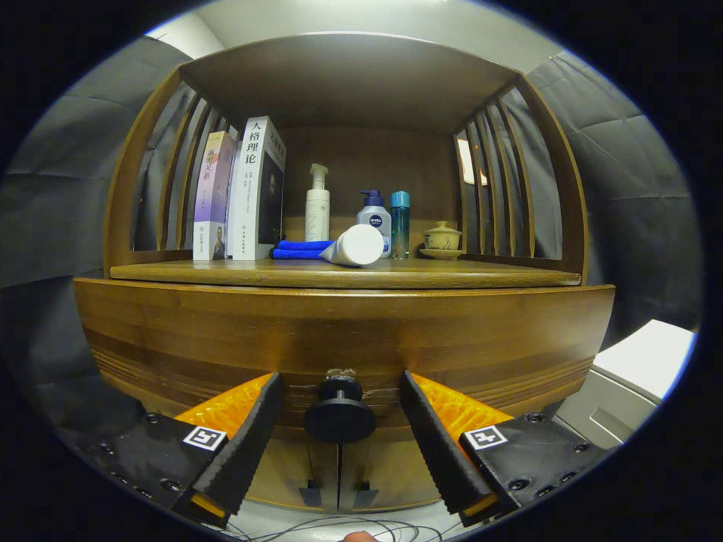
camera-to-teacup seen at column 443, row 238 distance	445 mm
the black knob seen at column 339, row 412 distance to camera	108 mm
the spot at column 250, row 337 camera distance	137 mm
camera range to the spot at column 218, row 303	133 mm
extra camera distance the spot at column 544, row 184 compared to the spot at column 510, row 358	704 mm
depth to the spot at column 253, row 210	310 mm
the spot at column 166, row 363 depth (from camera)	136 mm
